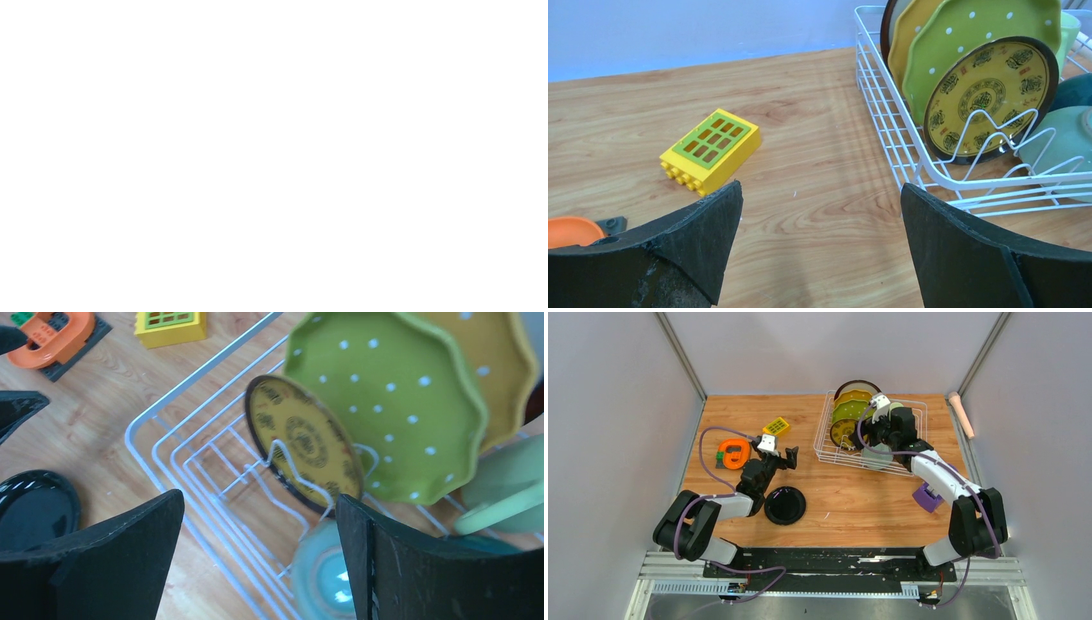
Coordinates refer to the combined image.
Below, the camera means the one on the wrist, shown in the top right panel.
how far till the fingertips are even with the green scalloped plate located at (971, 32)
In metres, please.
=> 0.234 metres
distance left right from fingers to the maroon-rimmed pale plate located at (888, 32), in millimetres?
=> 85 millimetres right
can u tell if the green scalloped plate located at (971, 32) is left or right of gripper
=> right
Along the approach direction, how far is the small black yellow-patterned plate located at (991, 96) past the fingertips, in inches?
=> 6.6 inches
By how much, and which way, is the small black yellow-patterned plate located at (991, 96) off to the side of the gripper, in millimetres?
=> 187 millimetres right
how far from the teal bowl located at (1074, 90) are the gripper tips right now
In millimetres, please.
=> 409 millimetres
